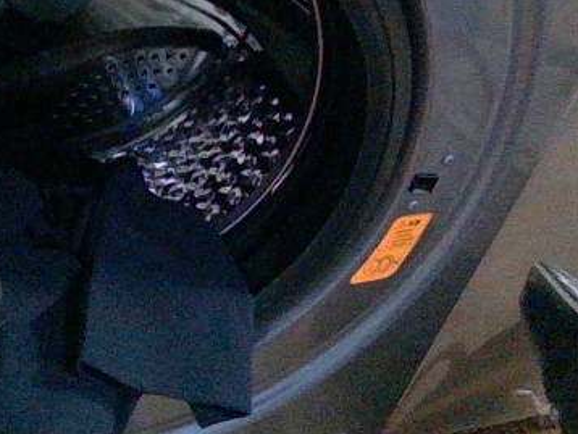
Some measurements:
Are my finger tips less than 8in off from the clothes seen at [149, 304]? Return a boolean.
false
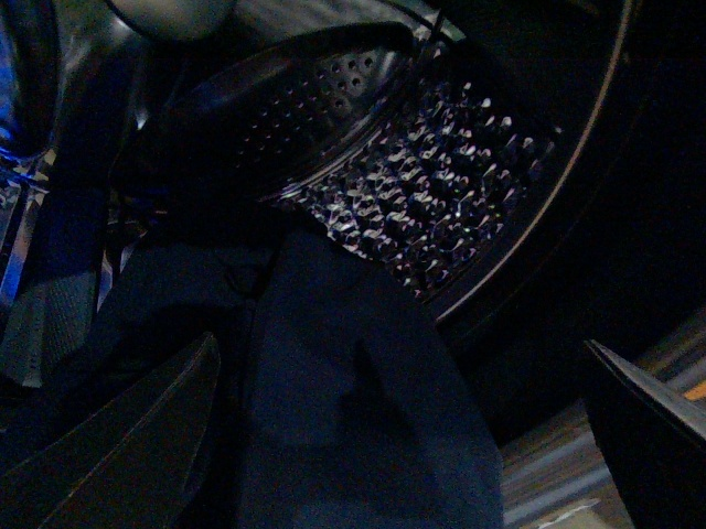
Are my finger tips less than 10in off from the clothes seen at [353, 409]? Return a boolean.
true
